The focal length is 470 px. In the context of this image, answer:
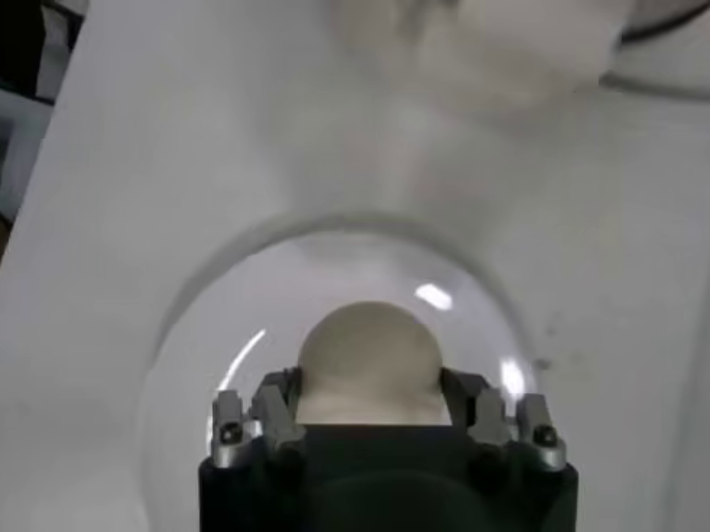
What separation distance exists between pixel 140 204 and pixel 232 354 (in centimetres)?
13.2

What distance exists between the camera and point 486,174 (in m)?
0.40

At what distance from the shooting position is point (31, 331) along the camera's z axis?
0.34 meters

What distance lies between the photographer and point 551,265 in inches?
15.98

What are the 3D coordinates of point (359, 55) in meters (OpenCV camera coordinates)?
(0.003, -0.171, 0.385)

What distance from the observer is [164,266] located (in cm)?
35.4

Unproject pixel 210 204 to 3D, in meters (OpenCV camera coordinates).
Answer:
(-0.111, -0.047, 0.362)

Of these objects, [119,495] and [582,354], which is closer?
[119,495]

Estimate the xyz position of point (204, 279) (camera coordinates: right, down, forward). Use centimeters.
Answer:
(-11.5, 1.0, 35.9)

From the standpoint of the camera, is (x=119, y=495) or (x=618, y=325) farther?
(x=618, y=325)

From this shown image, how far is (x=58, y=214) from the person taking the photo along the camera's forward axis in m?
0.34

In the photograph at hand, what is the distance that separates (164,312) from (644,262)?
40.8 centimetres

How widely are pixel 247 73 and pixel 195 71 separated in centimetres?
4.0

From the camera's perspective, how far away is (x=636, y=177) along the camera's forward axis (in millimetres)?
423

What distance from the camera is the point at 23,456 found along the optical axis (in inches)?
13.16

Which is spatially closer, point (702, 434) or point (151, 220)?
point (151, 220)

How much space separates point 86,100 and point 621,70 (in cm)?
44.9

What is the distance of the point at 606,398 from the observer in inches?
16.16

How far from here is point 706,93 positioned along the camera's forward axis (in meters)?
0.44

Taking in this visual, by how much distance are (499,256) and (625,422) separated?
18.6cm

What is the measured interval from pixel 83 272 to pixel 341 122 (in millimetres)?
228
